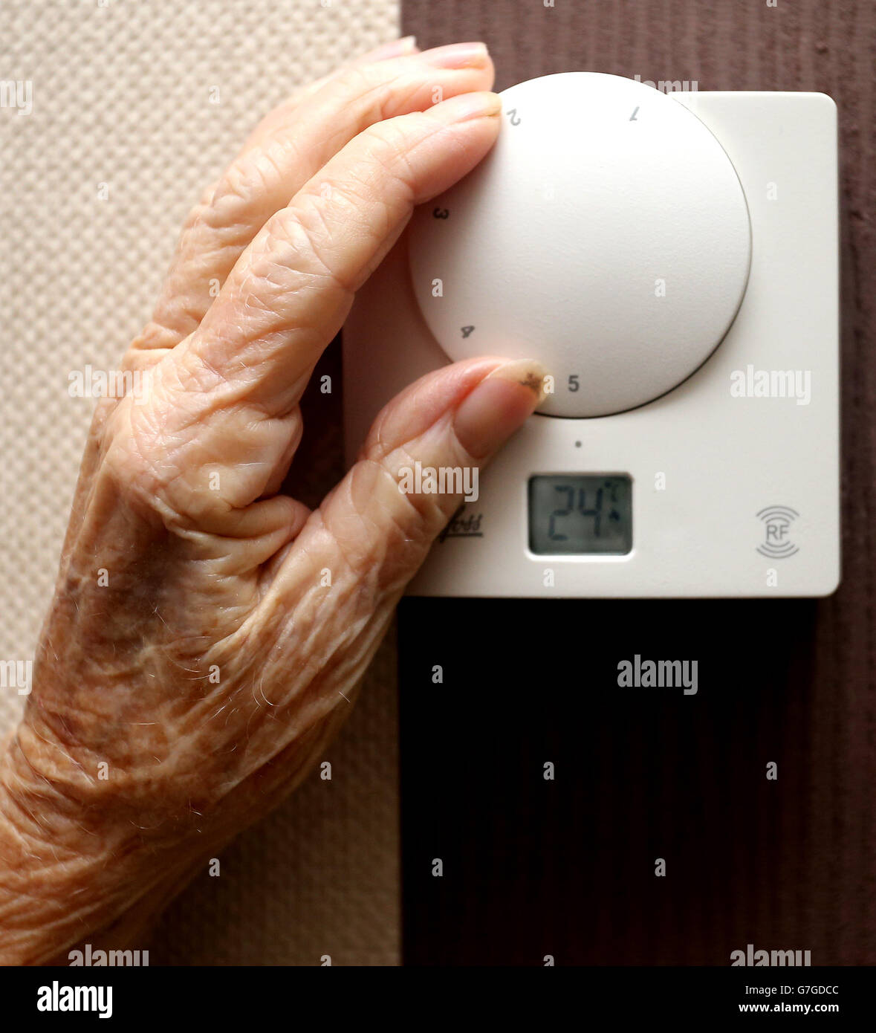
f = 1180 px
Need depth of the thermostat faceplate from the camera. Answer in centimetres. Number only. 20.2
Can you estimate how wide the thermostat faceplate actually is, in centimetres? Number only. 9.3
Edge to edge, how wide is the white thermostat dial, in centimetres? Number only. 5.7
